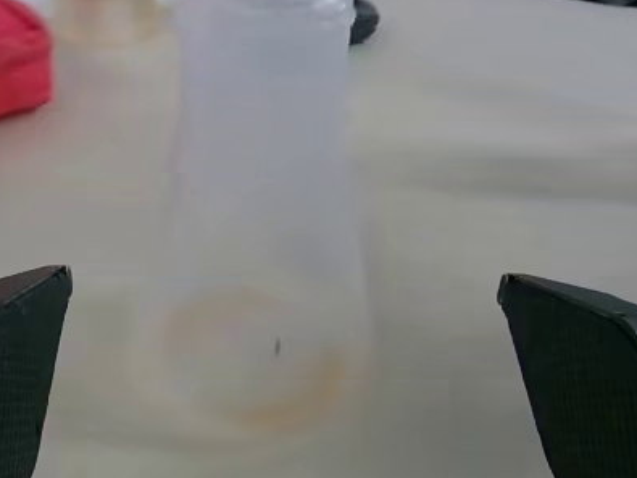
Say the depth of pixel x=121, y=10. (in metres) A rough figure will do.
0.52 metres

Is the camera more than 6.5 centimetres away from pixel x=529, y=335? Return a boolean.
true

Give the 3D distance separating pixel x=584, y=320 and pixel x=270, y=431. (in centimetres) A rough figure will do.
13 centimetres

